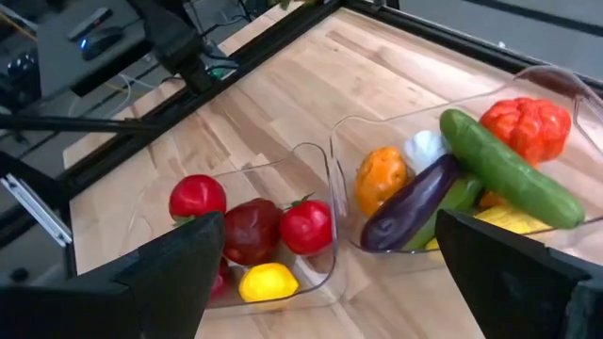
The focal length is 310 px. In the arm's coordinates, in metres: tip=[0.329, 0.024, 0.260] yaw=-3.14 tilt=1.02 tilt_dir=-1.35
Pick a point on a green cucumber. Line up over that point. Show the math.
Green cucumber: pixel (532, 192)
Spot straight below the gripper: (404, 333)
Offset right in the image ≈ 0.129 m
Offset up in the image ≈ 0.086 m
Image right, in the arm's axes = (cos(yaw), sin(yaw)) = (cos(-3.14), sin(-3.14)) = (-1.000, -0.002)
Image up, in the arm's axes = (-sin(yaw), cos(yaw)) = (0.002, -1.000)
Move = offset right × image right + offset up × image up = 0.129 × (-1.000, -0.002) + 0.086 × (0.002, -1.000) = (-0.129, -0.086) m
New position = tip + move = (0.329, 0.024) + (-0.129, -0.086) = (0.200, -0.062) m
Length of the move = √((-0.129)² + (-0.086)²) = 0.155 m
Lined up before the move (within 0.02 m)? 0.155 ≥ 0.02, so no
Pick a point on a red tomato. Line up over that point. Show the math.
Red tomato: pixel (306, 231)
Spot straight below the gripper: (404, 333)
Offset right in the image ≈ -0.084 m
Offset up in the image ≈ 0.098 m
Image right, in the arm's axes = (cos(yaw), sin(yaw)) = (cos(-3.14), sin(-3.14)) = (-1.000, -0.002)
Image up, in the arm's axes = (-sin(yaw), cos(yaw)) = (0.002, -1.000)
Move = offset right × image right + offset up × image up = -0.084 × (-1.000, -0.002) + 0.098 × (0.002, -1.000) = (0.084, -0.098) m
New position = tip + move = (0.329, 0.024) + (0.084, -0.098) = (0.413, -0.074) m
Length of the move = √(0.084² + (-0.098)²) = 0.129 m
Lined up before the move (within 0.02 m)? 0.129 ≥ 0.02, so no
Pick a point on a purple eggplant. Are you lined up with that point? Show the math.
Purple eggplant: pixel (402, 215)
Spot straight below the gripper: (404, 333)
Offset right in the image ≈ 0.022 m
Offset up in the image ≈ 0.094 m
Image right, in the arm's axes = (cos(yaw), sin(yaw)) = (cos(-3.14), sin(-3.14)) = (-1.000, -0.002)
Image up, in the arm's axes = (-sin(yaw), cos(yaw)) = (0.002, -1.000)
Move = offset right × image right + offset up × image up = 0.022 × (-1.000, -0.002) + 0.094 × (0.002, -1.000) = (-0.022, -0.094) m
New position = tip + move = (0.329, 0.024) + (-0.022, -0.094) = (0.307, -0.070) m
Length of the move = √((-0.022)² + (-0.094)²) = 0.097 m
Lined up (within 0.02 m)? 0.097 ≥ 0.02, so no
